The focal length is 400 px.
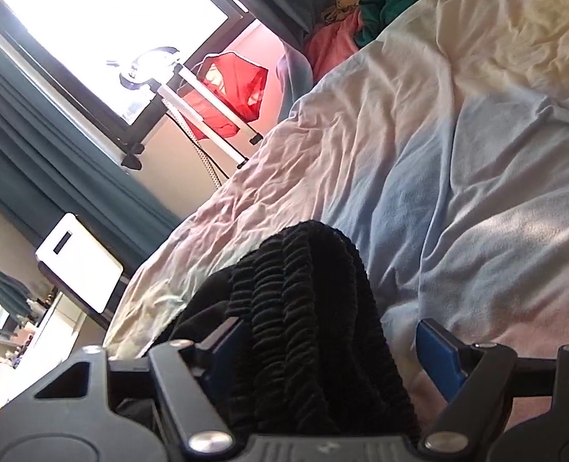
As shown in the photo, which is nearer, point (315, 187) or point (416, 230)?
point (416, 230)

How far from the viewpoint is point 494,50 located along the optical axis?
1.400 ft

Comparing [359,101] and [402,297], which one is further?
[359,101]

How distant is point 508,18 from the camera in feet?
1.44

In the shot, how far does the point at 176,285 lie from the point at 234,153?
76.6 cm

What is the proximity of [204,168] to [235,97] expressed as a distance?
55.1 cm

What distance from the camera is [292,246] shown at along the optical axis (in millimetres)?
181

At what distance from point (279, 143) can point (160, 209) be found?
1.43m

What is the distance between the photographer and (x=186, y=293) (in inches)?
25.59

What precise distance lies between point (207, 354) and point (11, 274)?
2.25 meters

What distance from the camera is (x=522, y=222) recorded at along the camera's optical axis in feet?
0.75

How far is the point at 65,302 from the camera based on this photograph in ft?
5.20

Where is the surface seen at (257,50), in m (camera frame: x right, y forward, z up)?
(-0.132, 1.625, 0.777)

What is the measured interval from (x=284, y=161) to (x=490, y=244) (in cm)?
45.8

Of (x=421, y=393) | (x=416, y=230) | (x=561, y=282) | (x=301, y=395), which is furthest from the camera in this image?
(x=416, y=230)

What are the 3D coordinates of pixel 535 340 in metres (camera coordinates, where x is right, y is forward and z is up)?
(0.131, 0.178, -0.059)

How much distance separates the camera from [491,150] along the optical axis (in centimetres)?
29.7

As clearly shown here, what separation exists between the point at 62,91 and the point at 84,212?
66.8 cm

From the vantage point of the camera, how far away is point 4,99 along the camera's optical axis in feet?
5.47

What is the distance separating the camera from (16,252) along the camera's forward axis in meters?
1.92

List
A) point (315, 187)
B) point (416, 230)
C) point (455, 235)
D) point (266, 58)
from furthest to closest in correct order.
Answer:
1. point (266, 58)
2. point (315, 187)
3. point (416, 230)
4. point (455, 235)

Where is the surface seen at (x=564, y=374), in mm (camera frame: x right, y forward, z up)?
(58, 66, -31)

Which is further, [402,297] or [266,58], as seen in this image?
[266,58]
